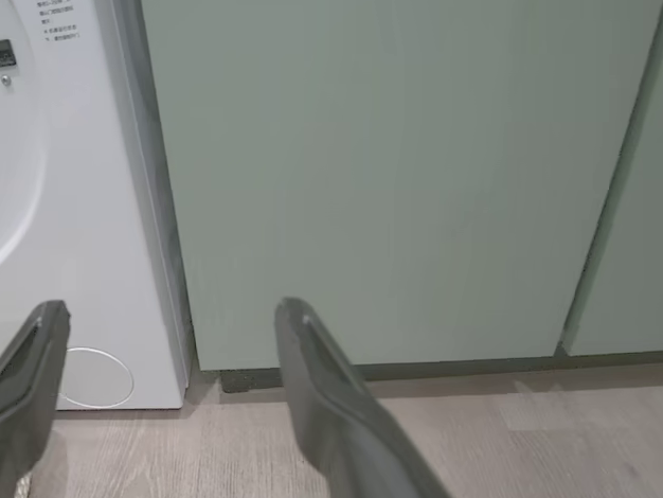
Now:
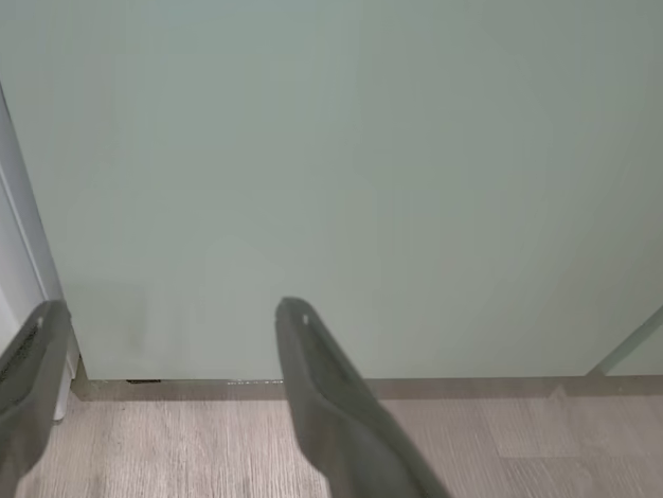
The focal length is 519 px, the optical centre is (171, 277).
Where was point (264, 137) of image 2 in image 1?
[291, 193]
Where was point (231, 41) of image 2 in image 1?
[270, 150]
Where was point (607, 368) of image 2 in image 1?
[567, 347]
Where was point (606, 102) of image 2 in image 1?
[461, 160]
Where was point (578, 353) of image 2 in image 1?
[535, 332]
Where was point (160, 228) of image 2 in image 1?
[243, 248]
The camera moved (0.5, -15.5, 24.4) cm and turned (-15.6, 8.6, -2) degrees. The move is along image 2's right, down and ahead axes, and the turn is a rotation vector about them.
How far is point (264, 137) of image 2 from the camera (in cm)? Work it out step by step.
In image 1: (291, 193)
Lens distortion: small
With the camera's turn undone = (291, 193) rotated by (15.6, -8.6, 2) degrees = (223, 45)
Shift in y = 45 - 137 = -92 px
Pixels from centre = 45 - 277 = -232 px
Depth = (focal length * move down - pixels from centre * move ahead) / shift = (519 * (-15.5) - (-232) * 24.4) / (-92) = (-8044.5 - (-5660.8)) / (-92) = -2383.7 / (-92) = 25.9 cm
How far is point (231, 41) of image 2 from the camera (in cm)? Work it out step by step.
In image 1: (270, 150)
Lens distortion: small
With the camera's turn undone = (270, 150) rotated by (15.6, -8.6, 2) degrees = (204, -8)
Shift in y = -8 - 41 = -49 px
Pixels from centre = -8 - 277 = -285 px
Depth = (focal length * move down - pixels from centre * move ahead) / shift = (519 * (-15.5) - (-285) * 24.4) / (-49) = (-8044.5 - (-6954)) / (-49) = -1090.5 / (-49) = 22.3 cm
